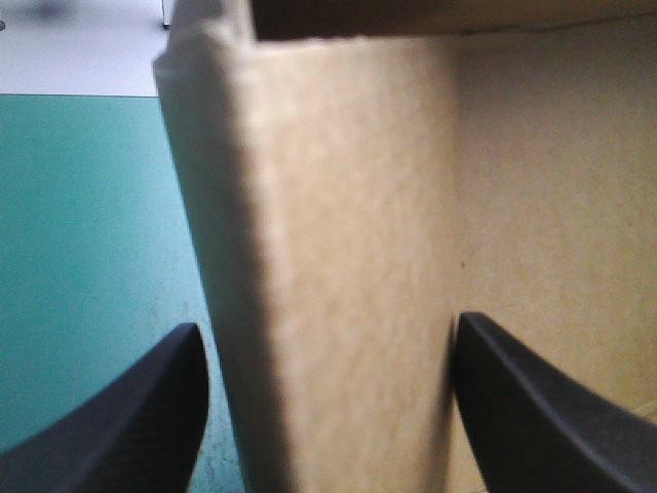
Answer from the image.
Operator: Depth of point (x=546, y=466) from the viewer? (in m) Roughly is fine.
Robot: 0.08 meters
Operator: Point (x=80, y=438) is how far from the camera? (in m) Roughly is fine.
Robot: 0.07 meters
Operator: Depth of point (x=100, y=400) from the viewer? (in m) Roughly is fine.
Robot: 0.08 meters
